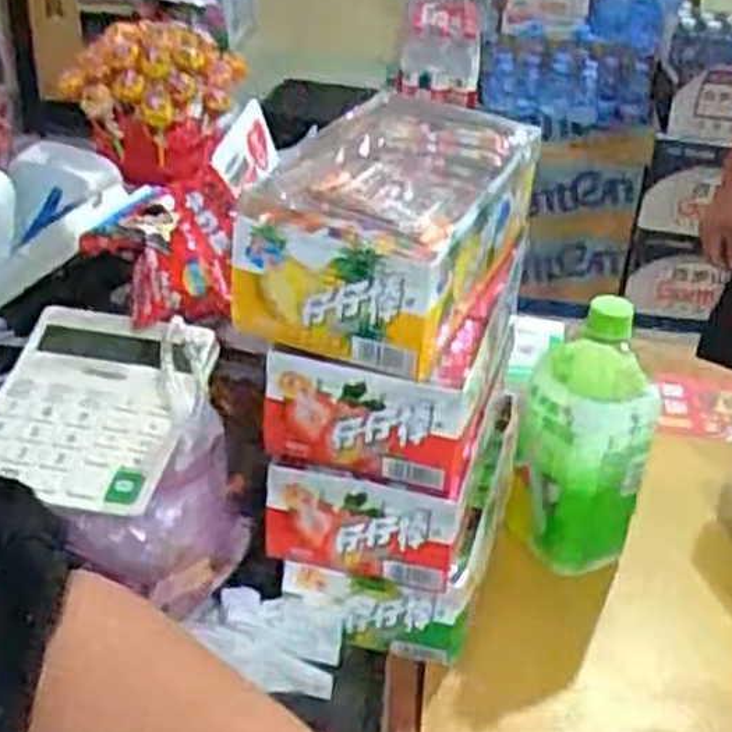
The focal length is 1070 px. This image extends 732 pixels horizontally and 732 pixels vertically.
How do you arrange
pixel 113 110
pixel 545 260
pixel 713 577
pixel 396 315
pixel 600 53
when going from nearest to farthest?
pixel 396 315 < pixel 713 577 < pixel 113 110 < pixel 600 53 < pixel 545 260

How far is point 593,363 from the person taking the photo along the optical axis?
78.6 cm

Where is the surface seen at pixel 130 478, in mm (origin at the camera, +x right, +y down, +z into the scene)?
(-136, 65, 626)

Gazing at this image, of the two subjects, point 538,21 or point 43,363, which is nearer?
point 43,363

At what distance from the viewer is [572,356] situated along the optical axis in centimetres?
78.6

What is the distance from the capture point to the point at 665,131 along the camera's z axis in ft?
7.659

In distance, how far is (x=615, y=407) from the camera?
0.732 m

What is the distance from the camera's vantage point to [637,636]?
2.555 ft

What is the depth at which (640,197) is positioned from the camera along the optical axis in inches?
93.33

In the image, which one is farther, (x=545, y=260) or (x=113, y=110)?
(x=545, y=260)

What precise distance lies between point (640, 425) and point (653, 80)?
1.766 meters

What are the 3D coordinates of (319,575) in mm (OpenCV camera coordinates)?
(-31, 140, 719)

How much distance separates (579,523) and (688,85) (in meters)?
1.770

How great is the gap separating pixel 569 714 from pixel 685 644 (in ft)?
0.389

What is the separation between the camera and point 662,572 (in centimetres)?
82.8

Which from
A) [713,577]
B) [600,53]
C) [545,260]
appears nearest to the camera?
[713,577]

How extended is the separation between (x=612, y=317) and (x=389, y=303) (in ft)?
0.644

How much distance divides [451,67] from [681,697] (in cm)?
174.1

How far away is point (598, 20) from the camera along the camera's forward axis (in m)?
2.271

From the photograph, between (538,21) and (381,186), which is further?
(538,21)

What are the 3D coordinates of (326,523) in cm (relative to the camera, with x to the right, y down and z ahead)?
(-2.5, 10.0, 68.2)

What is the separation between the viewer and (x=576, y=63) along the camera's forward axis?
2326mm

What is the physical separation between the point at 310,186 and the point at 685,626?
0.422m
